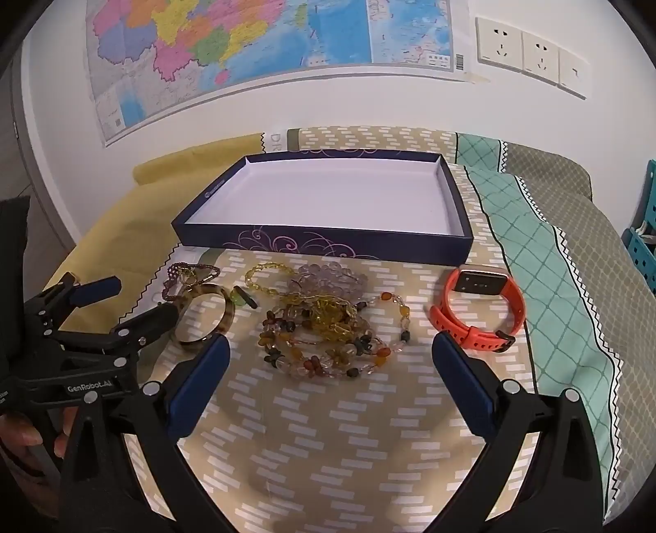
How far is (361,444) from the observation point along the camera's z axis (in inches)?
4.32

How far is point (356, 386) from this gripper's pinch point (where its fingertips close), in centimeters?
3.9

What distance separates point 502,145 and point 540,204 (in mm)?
145

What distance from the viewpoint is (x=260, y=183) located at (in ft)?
1.110

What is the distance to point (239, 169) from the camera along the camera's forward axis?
0.352 meters

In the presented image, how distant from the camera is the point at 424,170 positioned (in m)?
0.311

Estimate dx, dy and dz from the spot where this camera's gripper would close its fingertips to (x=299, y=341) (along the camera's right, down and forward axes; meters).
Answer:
(-0.022, 0.015, 0.031)

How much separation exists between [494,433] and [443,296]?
0.116m

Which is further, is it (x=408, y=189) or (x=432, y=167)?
(x=432, y=167)

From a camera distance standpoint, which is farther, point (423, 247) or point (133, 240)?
point (133, 240)

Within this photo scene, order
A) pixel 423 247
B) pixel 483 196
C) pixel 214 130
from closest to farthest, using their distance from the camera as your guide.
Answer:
pixel 423 247 → pixel 483 196 → pixel 214 130

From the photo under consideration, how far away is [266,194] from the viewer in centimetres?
31.1

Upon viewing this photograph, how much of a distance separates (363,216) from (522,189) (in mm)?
248

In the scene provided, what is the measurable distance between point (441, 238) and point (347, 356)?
110 mm

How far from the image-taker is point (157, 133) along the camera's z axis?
0.445 meters

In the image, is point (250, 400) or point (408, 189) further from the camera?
point (408, 189)

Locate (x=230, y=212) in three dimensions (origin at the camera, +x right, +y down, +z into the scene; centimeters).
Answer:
(-12.3, -6.3, 29.0)

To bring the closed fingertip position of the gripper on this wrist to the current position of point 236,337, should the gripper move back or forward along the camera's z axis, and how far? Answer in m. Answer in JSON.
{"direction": "forward", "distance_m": 0.039}

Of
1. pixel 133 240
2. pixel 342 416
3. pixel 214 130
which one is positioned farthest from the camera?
pixel 214 130

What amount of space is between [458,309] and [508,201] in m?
0.190

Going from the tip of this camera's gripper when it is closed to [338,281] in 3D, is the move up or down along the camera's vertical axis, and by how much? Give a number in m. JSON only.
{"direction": "up", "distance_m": 0.023}

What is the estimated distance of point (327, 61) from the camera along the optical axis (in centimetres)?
31.6

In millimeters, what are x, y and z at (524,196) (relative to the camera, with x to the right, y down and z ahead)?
(269, -93, 264)

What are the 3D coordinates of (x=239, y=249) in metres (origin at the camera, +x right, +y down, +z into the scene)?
(-0.090, -0.014, 0.239)

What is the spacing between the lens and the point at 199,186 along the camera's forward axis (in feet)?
1.255

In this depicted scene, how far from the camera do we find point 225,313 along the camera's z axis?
0.183 metres

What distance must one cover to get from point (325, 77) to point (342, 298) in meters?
0.369
